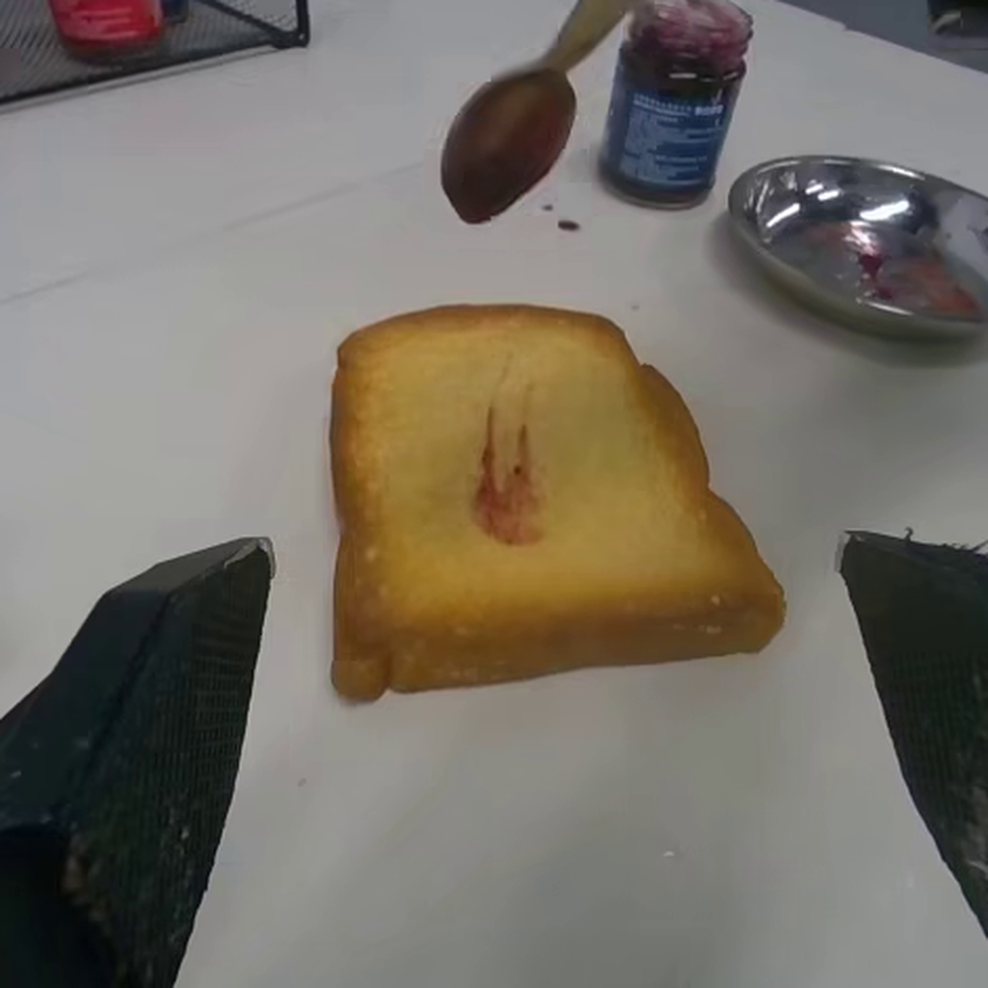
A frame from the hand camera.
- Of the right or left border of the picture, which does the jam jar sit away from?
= left
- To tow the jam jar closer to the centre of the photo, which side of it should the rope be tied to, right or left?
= left
